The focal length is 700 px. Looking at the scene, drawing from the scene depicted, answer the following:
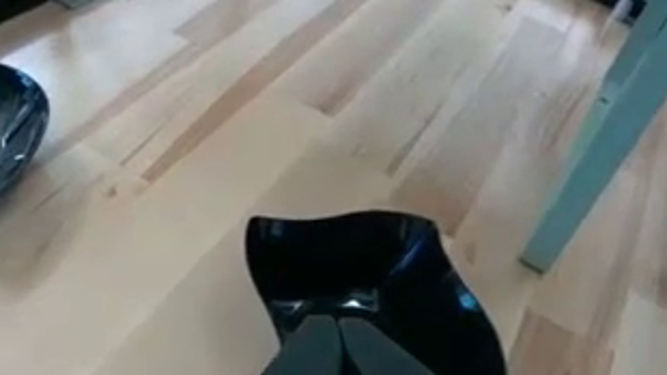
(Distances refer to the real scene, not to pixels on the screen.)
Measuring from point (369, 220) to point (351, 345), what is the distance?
0.672 ft

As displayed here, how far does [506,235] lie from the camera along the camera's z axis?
36.9 cm

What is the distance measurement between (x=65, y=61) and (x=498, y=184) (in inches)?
9.84

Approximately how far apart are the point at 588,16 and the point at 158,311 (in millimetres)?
483

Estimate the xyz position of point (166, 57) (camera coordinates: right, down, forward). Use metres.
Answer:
(-0.098, -0.076, 0.406)

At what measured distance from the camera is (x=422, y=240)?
0.298 m

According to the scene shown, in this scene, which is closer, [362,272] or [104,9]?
[362,272]

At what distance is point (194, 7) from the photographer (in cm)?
45.6

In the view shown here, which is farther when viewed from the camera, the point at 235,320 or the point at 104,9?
the point at 104,9

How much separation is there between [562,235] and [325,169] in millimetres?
121

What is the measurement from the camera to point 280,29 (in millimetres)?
463

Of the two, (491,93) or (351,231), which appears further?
(491,93)

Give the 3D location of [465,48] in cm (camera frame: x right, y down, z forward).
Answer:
(9.3, -9.8, 51.2)

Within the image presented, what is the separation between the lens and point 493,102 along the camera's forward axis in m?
0.466

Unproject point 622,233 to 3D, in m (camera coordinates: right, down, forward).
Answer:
(0.160, 0.026, 0.399)

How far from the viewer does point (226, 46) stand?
1.415 ft

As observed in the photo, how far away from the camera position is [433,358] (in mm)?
272

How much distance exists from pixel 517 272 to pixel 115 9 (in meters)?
0.283

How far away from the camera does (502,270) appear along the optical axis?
0.349 m

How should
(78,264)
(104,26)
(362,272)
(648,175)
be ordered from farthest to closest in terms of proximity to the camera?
(648,175)
(104,26)
(362,272)
(78,264)

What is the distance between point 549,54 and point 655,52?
26.8 cm

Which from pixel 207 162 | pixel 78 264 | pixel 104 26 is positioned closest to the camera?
pixel 78 264

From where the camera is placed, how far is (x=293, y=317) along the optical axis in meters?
0.291
